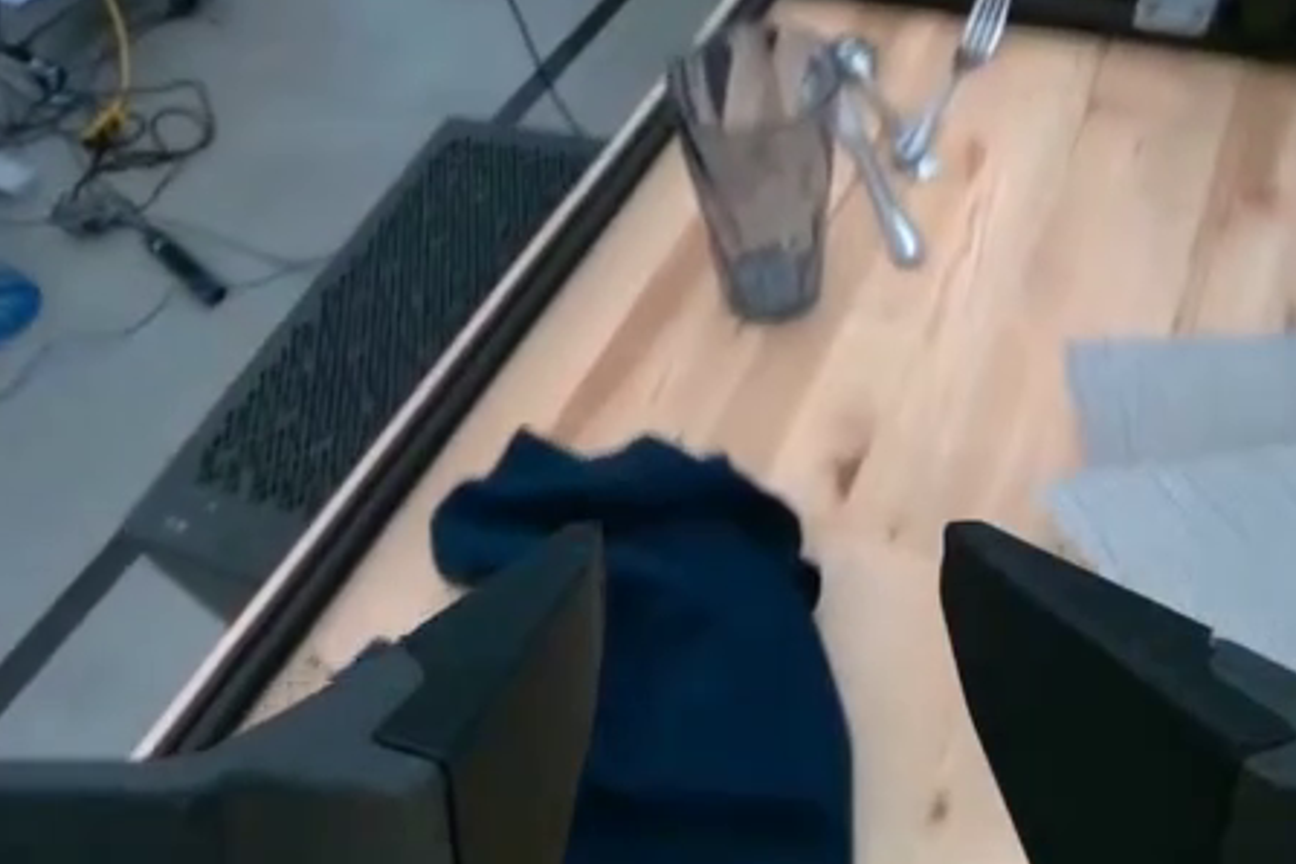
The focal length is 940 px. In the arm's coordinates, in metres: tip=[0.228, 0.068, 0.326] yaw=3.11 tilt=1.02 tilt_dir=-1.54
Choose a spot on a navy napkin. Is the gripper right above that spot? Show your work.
Navy napkin: at (682, 639)
Where the gripper would land: below the image
Gap right in the image ≈ -0.043 m
Gap up in the image ≈ 0.117 m
Image right, in the arm's axes = (cos(yaw), sin(yaw)) = (cos(3.11), sin(3.11)) = (-1.000, 0.032)
Image up, in the arm's axes = (-sin(yaw), cos(yaw)) = (-0.032, -1.000)
Move = gap right × image right + gap up × image up = -0.043 × (-1.000, 0.032) + 0.117 × (-0.032, -1.000) = (0.039, -0.118) m
Target = tip + move = (0.228, 0.068) + (0.039, -0.118) = (0.267, -0.050) m
Distance to move = √(0.039² + (-0.118)²) = 0.124 m
Lined up (within 0.02 m)? 0.124 ≥ 0.02, so no
